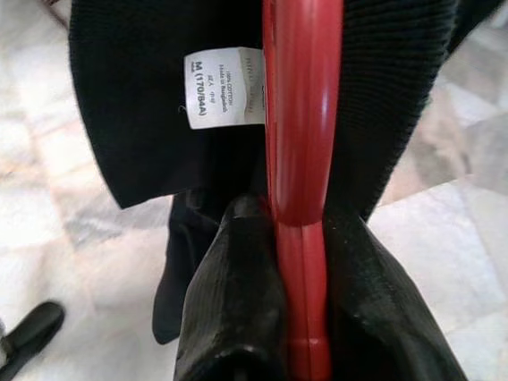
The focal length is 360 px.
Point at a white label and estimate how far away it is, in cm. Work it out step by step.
Position in the image: (224, 78)
Edge pixels: (223, 48), (227, 126)
Apparent span = √((227 - 223)² + (126 - 48)²) = 78 px
Real span ≈ 2.3 cm
Depth = focal length × real span / apparent span = 360 × 2.3 / 78 = 10.6 cm
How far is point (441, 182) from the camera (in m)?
0.954
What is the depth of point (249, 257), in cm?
6.2
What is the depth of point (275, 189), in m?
0.063
